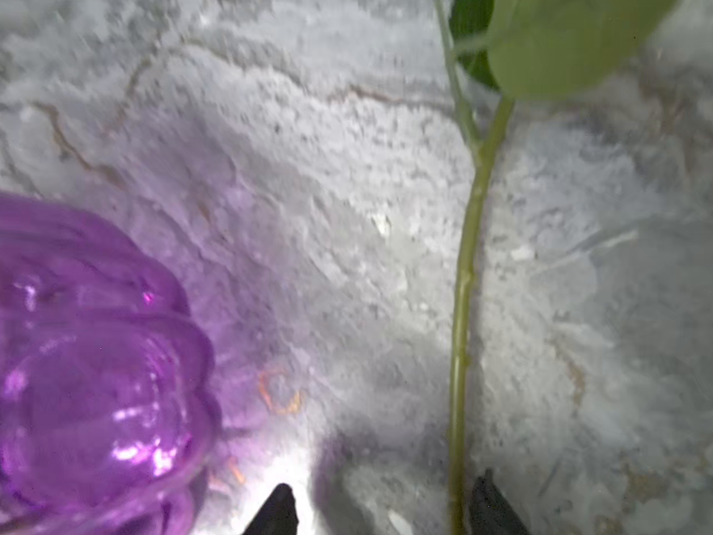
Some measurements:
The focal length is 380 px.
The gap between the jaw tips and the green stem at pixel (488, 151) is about 4 inches.
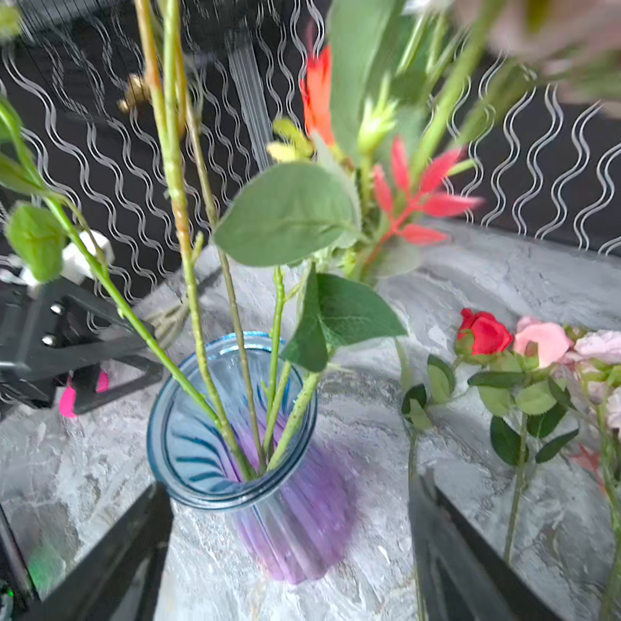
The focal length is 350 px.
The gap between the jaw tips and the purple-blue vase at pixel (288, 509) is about 8 inches.
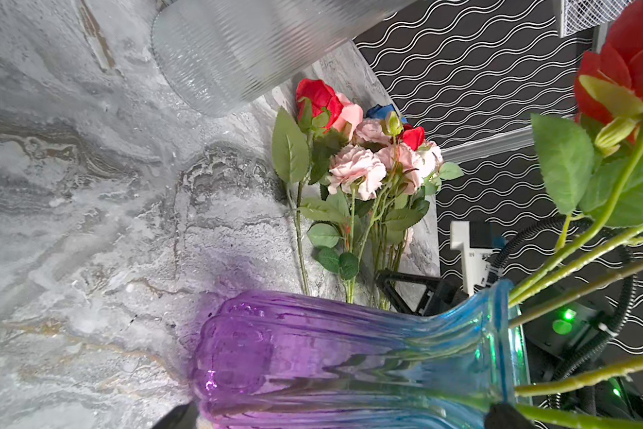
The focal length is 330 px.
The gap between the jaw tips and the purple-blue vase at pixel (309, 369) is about 5 inches.
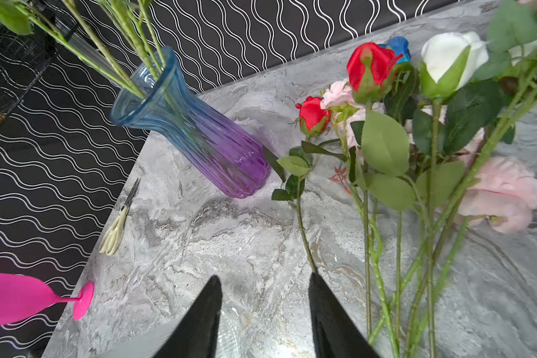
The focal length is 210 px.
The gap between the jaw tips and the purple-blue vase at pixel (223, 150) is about 9 inches.
